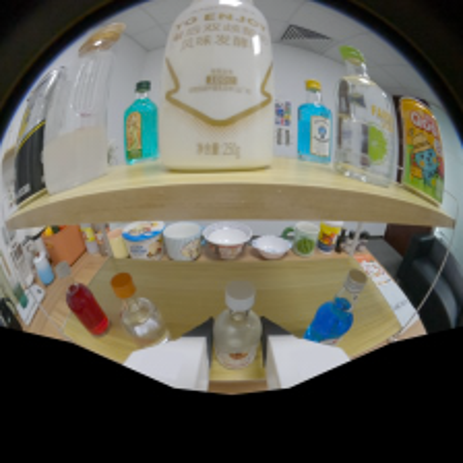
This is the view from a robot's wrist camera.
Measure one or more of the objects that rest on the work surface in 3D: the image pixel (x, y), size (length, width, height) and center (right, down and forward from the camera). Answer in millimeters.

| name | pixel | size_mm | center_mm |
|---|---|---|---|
| clear bottle with orange cap | [139, 317] | [33, 25, 97] | [-75, 81, 127] |

